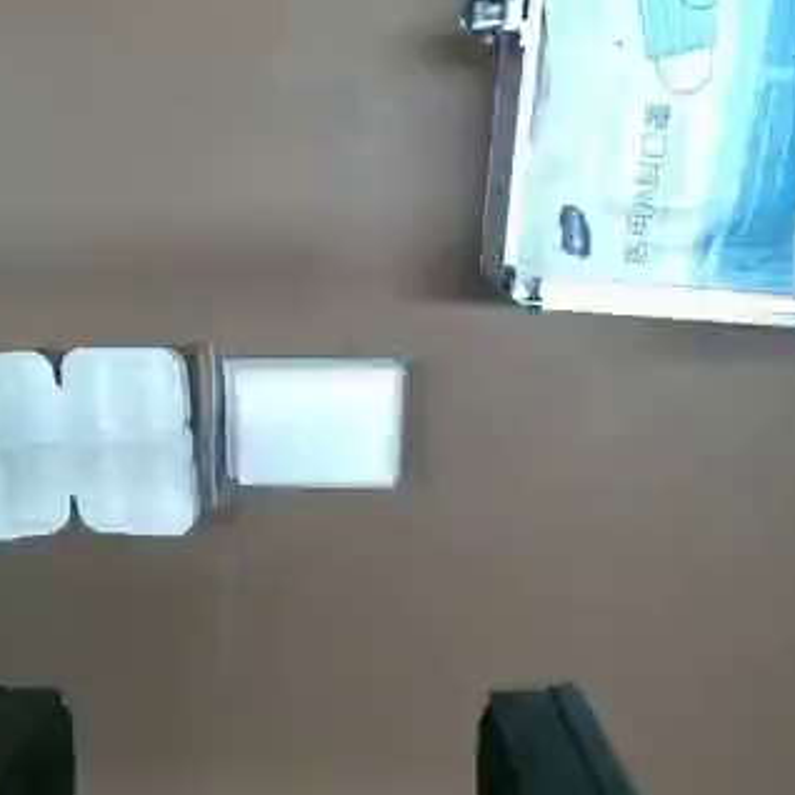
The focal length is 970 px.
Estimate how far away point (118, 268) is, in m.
0.548
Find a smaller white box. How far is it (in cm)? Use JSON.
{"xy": [313, 421], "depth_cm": 54.0}
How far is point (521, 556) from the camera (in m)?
0.575
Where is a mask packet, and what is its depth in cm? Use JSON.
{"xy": [683, 98], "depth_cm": 42.9}
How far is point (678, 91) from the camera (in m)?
0.428
